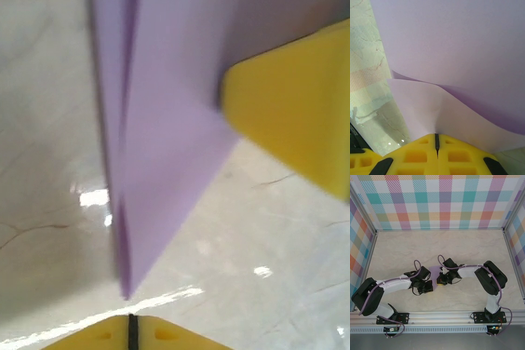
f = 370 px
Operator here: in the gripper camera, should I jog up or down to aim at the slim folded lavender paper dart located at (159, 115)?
Up
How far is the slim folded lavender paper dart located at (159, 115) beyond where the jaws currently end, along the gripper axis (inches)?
Approximately 1 inch
